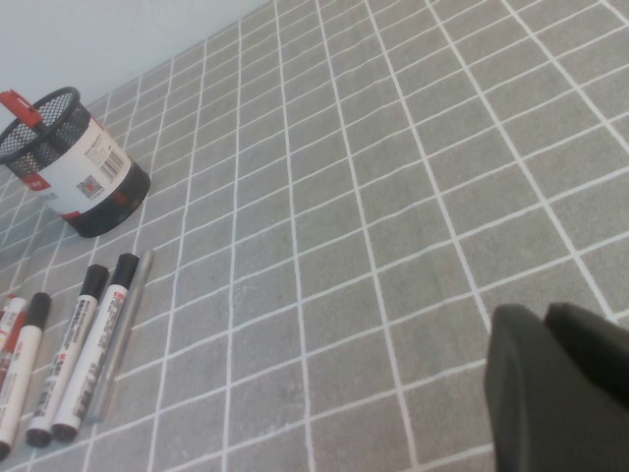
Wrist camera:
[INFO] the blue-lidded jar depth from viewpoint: no blue-lidded jar visible
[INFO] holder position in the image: <74, 167>
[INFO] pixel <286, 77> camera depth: 561 mm
